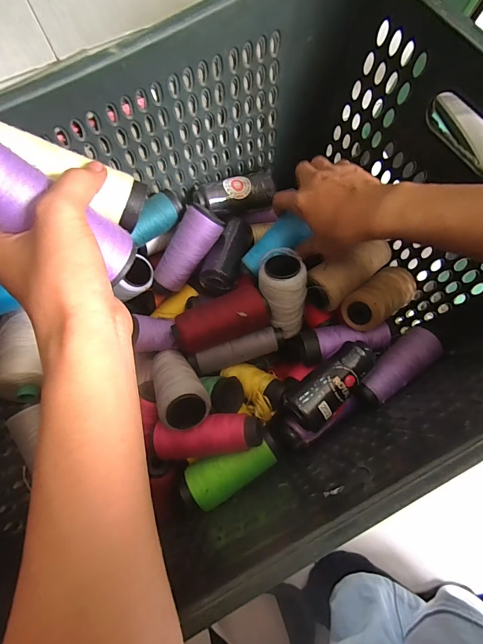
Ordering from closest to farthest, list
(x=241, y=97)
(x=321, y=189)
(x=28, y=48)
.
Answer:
(x=321, y=189), (x=241, y=97), (x=28, y=48)

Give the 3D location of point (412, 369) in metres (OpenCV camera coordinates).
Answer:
(0.194, 0.054, 0.390)

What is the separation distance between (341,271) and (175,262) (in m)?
0.20

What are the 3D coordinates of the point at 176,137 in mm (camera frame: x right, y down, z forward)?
(-73, -207, 386)

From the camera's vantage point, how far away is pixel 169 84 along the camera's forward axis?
33.4cm

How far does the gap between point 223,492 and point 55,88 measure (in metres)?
0.40

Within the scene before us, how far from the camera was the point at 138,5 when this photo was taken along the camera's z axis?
0.74 metres

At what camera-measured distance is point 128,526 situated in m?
0.16

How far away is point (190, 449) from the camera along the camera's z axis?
37.1 cm

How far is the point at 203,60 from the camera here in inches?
12.95

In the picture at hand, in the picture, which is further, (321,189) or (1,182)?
(321,189)

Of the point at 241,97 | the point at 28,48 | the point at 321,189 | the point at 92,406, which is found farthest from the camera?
the point at 28,48

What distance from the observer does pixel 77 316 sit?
0.18m

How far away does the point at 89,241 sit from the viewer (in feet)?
0.63

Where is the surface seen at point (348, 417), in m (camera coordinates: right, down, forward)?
(0.126, 0.114, 0.409)

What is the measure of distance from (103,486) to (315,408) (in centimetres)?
24.5

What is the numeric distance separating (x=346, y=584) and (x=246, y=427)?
259 mm

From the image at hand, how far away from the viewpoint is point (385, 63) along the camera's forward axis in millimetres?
334

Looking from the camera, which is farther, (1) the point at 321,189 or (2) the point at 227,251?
(2) the point at 227,251

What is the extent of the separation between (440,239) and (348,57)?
0.23 meters

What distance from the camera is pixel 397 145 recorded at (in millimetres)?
375

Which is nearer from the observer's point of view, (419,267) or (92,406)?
(92,406)

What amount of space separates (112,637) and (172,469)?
277mm
